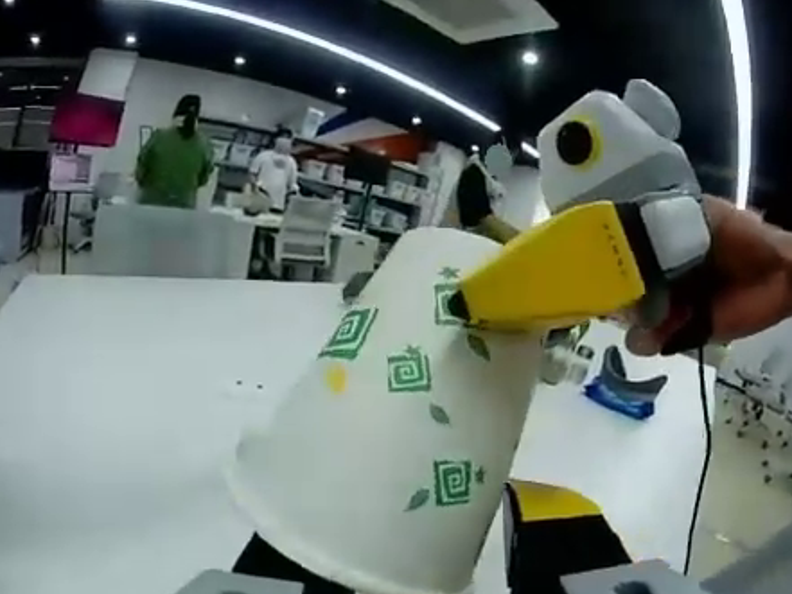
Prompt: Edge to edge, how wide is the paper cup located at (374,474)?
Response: approx. 0.050 m

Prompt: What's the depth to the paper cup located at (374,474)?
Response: approx. 0.063 m

